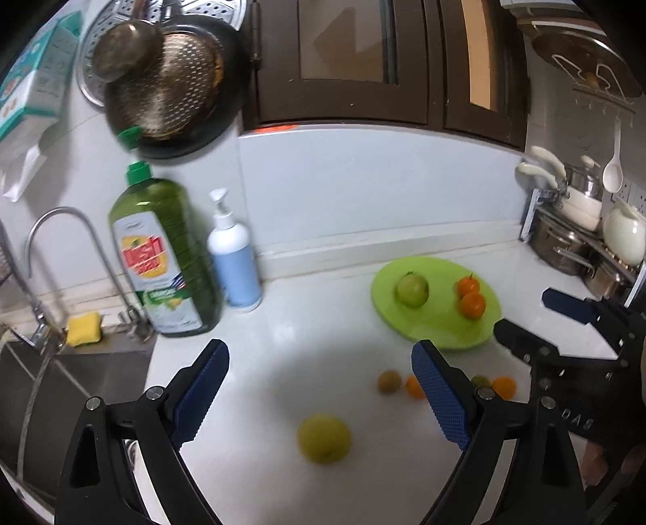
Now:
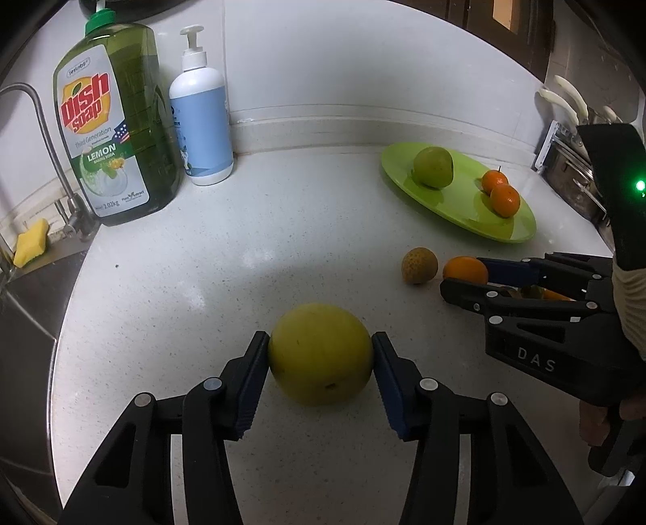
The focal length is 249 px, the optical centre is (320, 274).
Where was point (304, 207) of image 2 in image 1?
[315, 337]
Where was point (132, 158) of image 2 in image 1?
[188, 299]
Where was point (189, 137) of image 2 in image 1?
[228, 282]
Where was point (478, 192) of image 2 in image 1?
[453, 299]
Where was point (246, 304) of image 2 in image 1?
[280, 408]
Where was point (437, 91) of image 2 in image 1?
[422, 204]
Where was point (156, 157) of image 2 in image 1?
[205, 296]
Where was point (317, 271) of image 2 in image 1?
[324, 387]
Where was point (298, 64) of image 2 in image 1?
[304, 205]
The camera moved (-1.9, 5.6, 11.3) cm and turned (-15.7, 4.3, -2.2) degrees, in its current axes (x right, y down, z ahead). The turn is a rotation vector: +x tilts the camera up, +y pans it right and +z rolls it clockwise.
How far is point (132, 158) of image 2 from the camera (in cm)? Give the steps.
Same point in image 1: (188, 299)
Lens distortion: too large to triangulate
Depth by eye ≈ 16.5 cm
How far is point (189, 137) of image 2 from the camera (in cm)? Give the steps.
Same point in image 1: (228, 282)
Lens distortion: too large to triangulate
Depth by eye ≈ 20.1 cm
